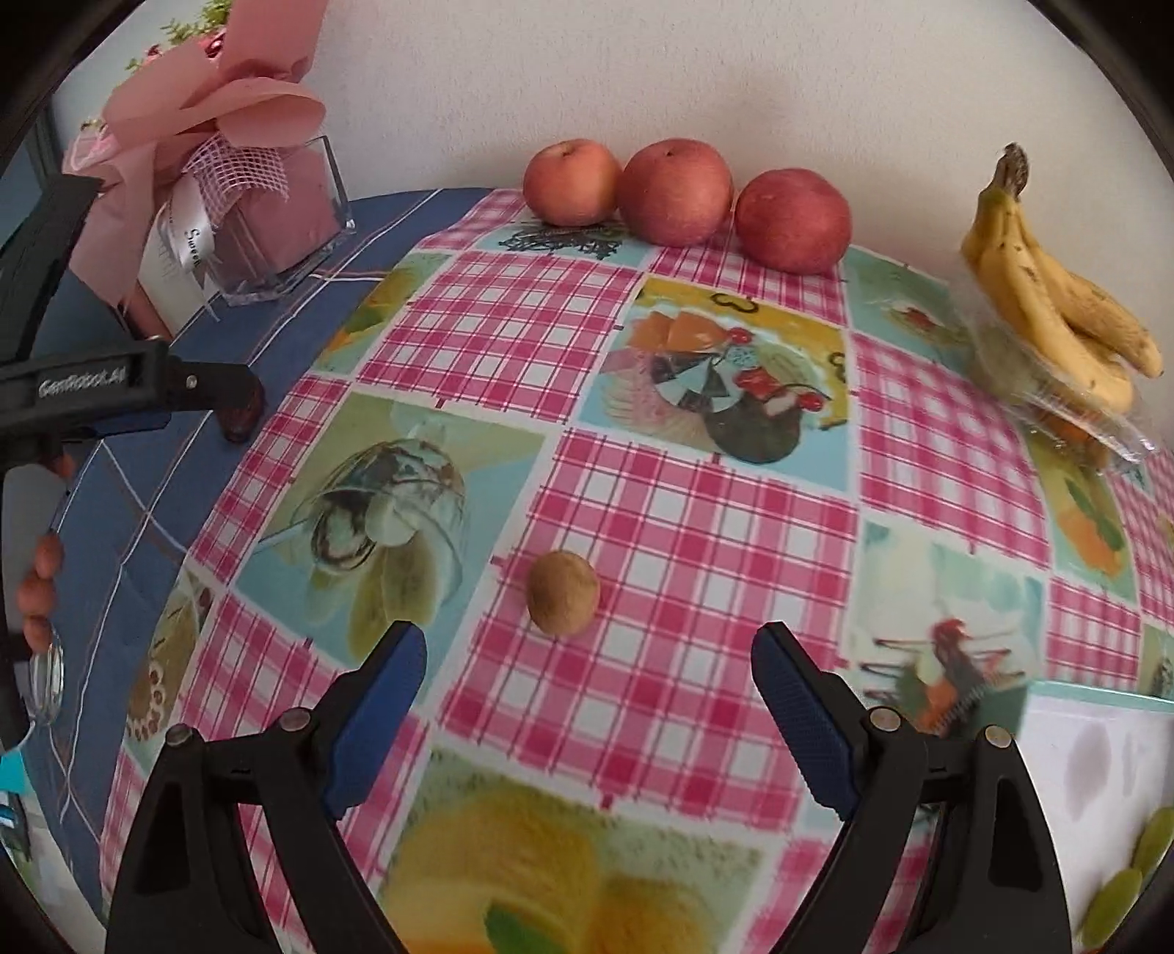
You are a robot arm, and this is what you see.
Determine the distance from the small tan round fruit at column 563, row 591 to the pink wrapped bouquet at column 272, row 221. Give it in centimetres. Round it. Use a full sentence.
The straight-line distance between the small tan round fruit at column 563, row 591 and the pink wrapped bouquet is 36 cm.
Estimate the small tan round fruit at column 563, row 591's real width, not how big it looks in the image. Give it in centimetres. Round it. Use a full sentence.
The small tan round fruit at column 563, row 591 is approximately 2 cm in width.
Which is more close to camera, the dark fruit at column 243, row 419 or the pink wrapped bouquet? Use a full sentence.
In the comparison between the dark fruit at column 243, row 419 and the pink wrapped bouquet, the closer to the camera is the dark fruit.
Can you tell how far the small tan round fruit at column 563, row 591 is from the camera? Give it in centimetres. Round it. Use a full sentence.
The small tan round fruit at column 563, row 591 is at a depth of 13 cm.
